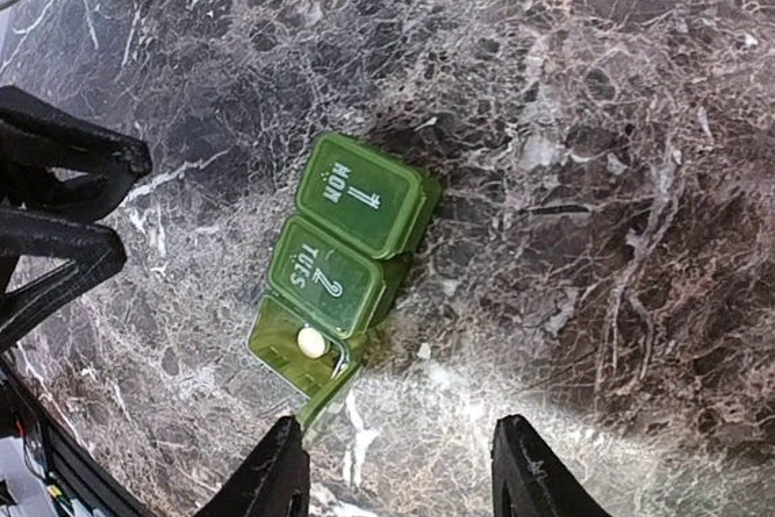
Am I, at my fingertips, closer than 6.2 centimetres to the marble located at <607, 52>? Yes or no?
No.

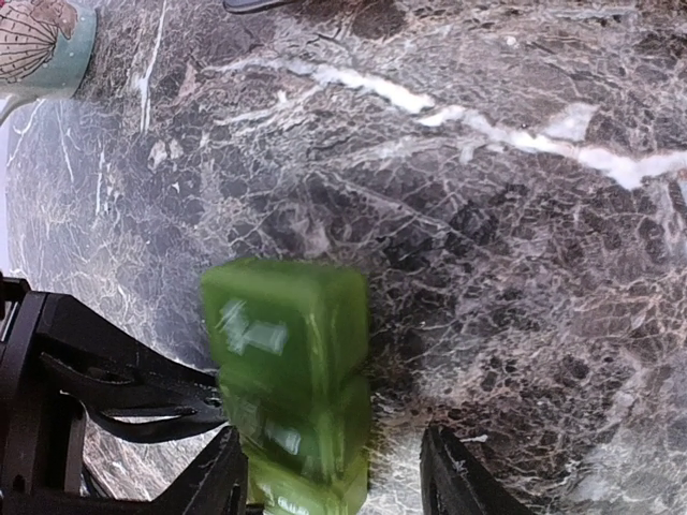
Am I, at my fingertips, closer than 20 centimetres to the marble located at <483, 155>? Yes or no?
Yes.

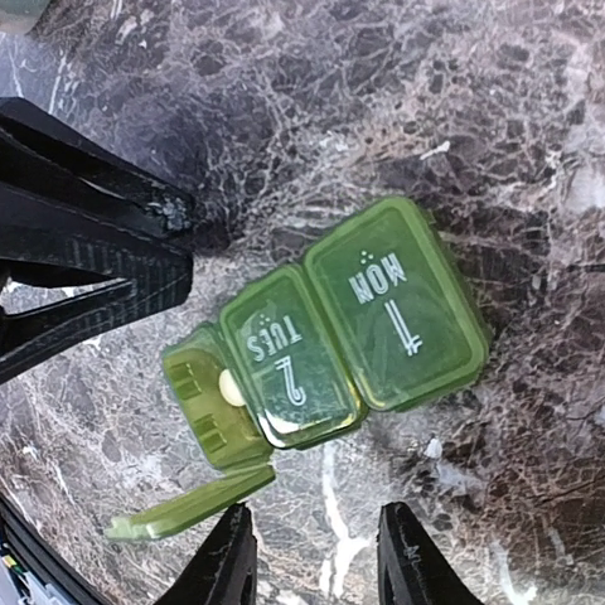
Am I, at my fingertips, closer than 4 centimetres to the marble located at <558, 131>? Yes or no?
No.

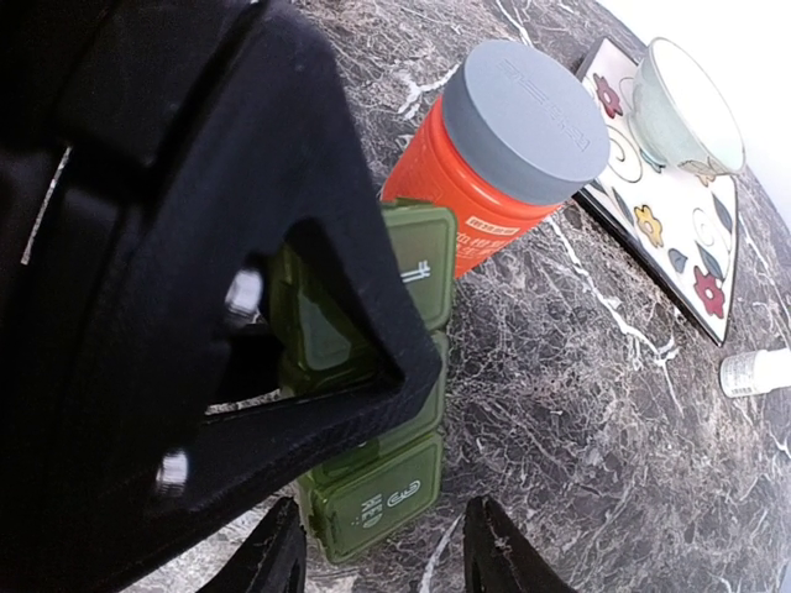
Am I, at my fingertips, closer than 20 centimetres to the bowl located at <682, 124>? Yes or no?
No.

